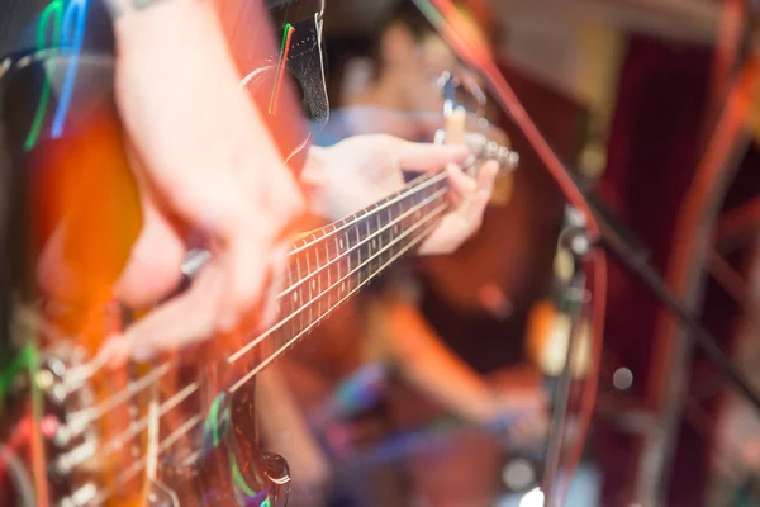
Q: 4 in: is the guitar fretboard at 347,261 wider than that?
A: No
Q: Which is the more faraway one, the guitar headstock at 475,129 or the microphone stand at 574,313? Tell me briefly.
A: The microphone stand, by depth.
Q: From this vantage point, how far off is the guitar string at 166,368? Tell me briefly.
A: Looks like 32 in.
